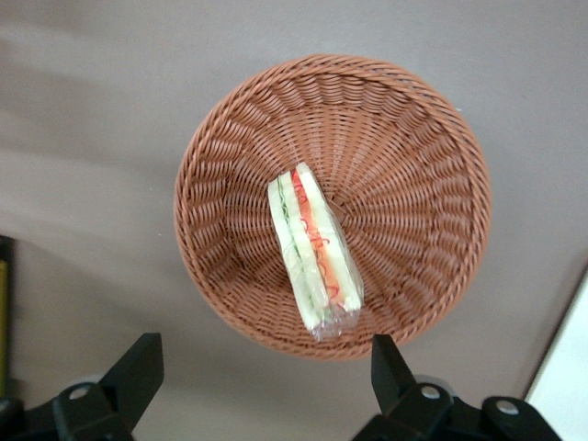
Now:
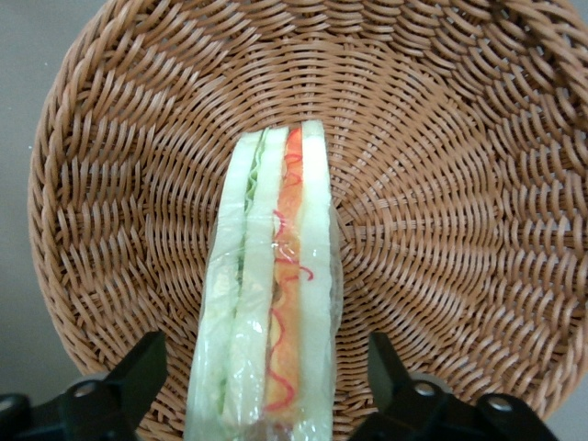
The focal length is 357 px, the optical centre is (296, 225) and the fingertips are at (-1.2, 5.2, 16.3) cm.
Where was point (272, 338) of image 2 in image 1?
[322, 273]
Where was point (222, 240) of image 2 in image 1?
[284, 241]
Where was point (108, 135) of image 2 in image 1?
[212, 169]
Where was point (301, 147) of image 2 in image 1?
[300, 180]
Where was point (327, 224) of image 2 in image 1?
[328, 215]
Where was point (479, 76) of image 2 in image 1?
[409, 124]
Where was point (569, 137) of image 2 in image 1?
[454, 155]
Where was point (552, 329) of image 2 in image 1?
[457, 256]
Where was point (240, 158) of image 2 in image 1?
[273, 197]
